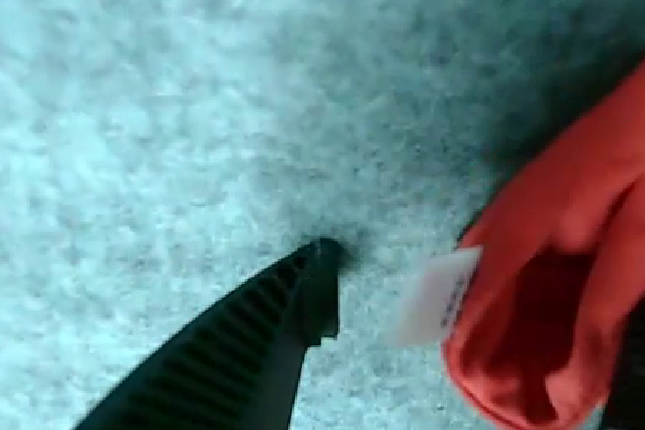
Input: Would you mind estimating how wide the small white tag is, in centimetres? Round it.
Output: 1
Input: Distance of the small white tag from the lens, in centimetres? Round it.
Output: 14
